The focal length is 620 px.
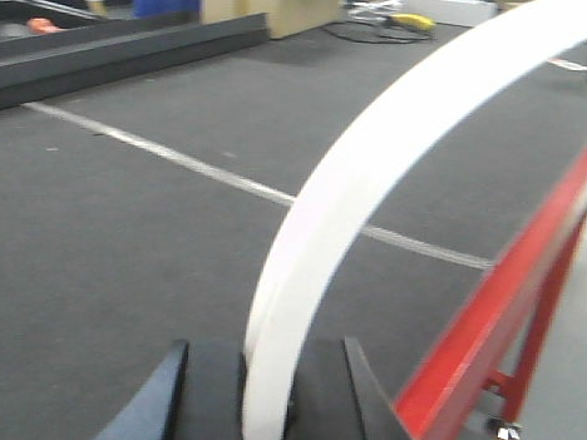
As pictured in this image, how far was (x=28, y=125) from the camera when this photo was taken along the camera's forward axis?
1.04 metres

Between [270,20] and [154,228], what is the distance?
108.6 cm

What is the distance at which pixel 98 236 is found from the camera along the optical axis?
74.6 centimetres

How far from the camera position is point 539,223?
0.86 metres

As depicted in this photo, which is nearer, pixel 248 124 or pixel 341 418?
pixel 341 418

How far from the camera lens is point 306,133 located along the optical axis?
1.10 meters

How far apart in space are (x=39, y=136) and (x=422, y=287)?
67.6 centimetres

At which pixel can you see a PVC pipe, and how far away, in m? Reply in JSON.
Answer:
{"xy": [368, 157], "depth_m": 0.094}

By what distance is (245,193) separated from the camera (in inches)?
34.48

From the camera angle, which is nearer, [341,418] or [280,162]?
[341,418]

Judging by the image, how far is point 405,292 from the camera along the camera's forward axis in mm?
696

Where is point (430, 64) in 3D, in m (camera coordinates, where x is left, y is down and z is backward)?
(-0.022, -0.025, -0.099)

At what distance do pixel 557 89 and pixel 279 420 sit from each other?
1.54m

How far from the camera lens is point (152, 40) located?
132.4 cm

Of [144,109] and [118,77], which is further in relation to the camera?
[118,77]

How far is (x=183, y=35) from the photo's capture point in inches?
55.43

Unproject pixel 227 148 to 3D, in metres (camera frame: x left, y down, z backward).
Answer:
(0.109, -0.119, -1.016)

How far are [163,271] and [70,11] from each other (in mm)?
1322

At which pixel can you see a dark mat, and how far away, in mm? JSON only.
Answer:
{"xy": [28, 258], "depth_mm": 693}
